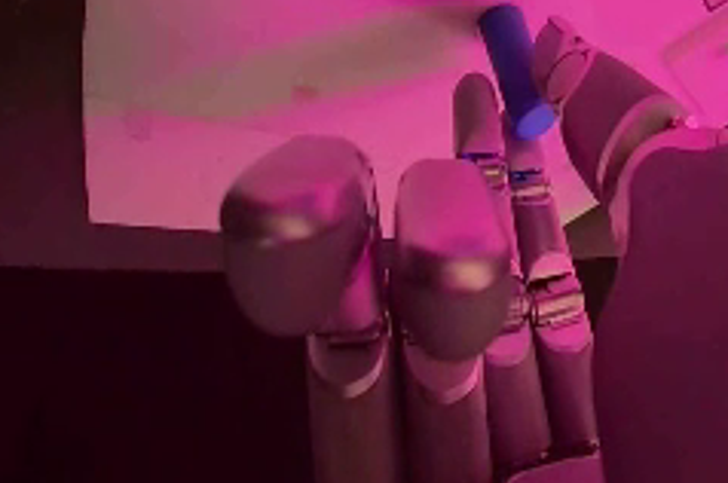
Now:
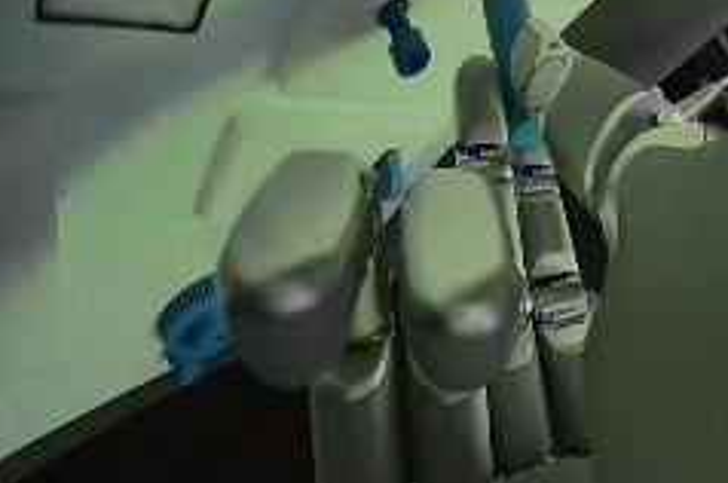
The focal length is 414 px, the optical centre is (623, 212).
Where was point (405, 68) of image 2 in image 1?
out of view
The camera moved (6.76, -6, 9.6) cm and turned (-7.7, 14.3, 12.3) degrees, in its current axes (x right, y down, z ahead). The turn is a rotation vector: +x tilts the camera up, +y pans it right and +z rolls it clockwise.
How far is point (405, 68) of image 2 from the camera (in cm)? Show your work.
Same point in image 1: out of view, so can't triangulate
Estimated depth: about 12.2 cm
